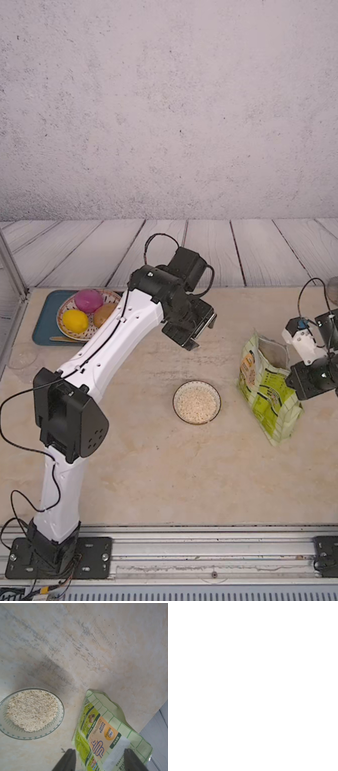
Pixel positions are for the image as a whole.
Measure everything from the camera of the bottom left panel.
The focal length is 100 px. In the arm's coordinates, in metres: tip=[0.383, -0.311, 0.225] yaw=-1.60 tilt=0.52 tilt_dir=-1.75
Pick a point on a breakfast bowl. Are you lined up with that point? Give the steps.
Breakfast bowl: pixel (1, 723)
Spot straight below the gripper: (54, 674)
Gap right in the image ≈ -0.112 m
Gap up in the image ≈ -0.047 m
Image right, in the arm's axes = (cos(yaw), sin(yaw)) = (cos(-1.60), sin(-1.60)) = (-0.029, -1.000)
Image up, in the arm's axes = (-sin(yaw), cos(yaw)) = (1.000, -0.029)
Move = gap right * image right + gap up * image up = -0.112 * (-0.029, -1.000) + (-0.047) * (1.000, -0.029) = (-0.044, 0.113) m
New position = tip + move = (0.383, -0.311) + (-0.044, 0.113) = (0.339, -0.198) m
Length of the move = sqrt((-0.044)^2 + 0.113^2) = 0.121 m
Lined up (within 0.02 m)? 0.121 >= 0.02, so no
